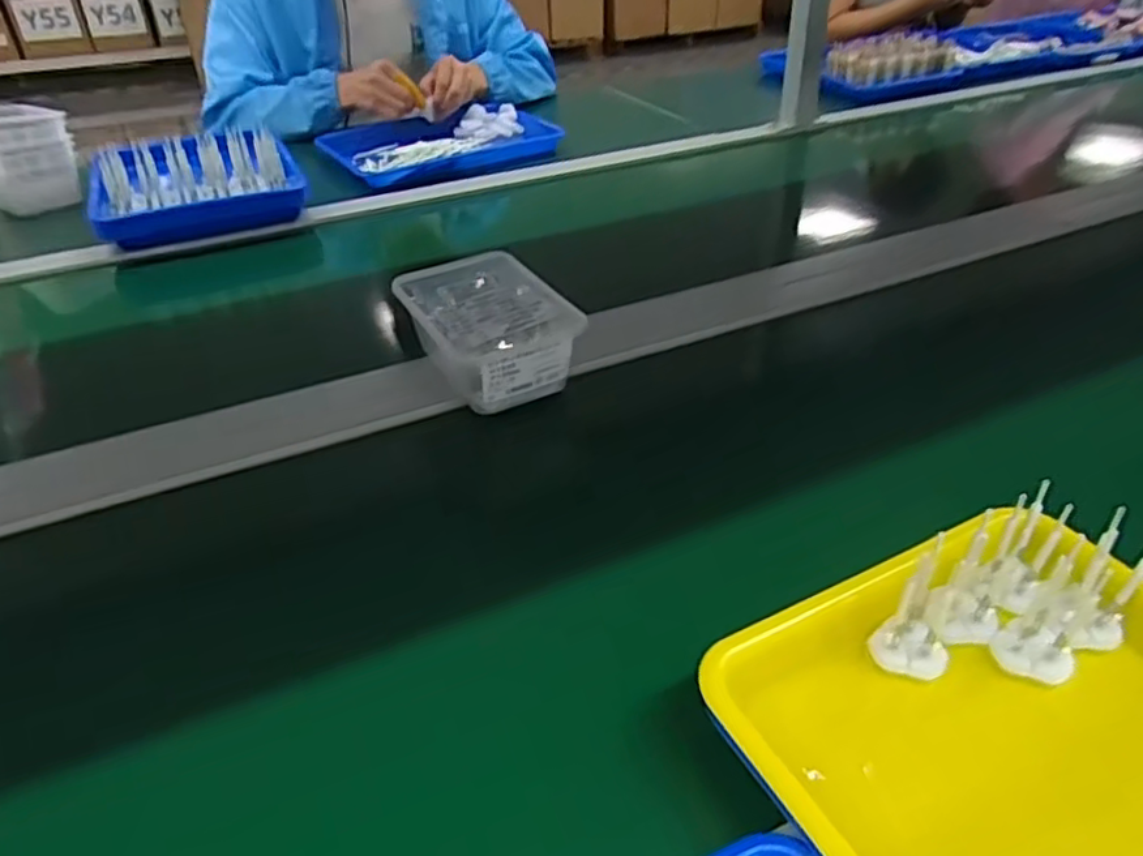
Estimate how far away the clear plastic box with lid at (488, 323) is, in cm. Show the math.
Edge pixels: (461, 258), (537, 399)
Physical span: about 13.8 cm
Apparent span = sqrt((537 - 461)^2 + (399 - 258)^2) = 160 px
Focal length: about 780 px
Distance = focal length * physical span / apparent span = 780 * 13.8 / 160 = 67.3 cm
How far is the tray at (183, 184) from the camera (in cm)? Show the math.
Edge pixels: (86, 209), (302, 173)
Physical span: about 28.0 cm
Apparent span = sqrt((302 - 86)^2 + (209 - 173)^2) = 219 px
Distance = focal length * physical span / apparent span = 780 * 28.0 / 219 = 99.7 cm
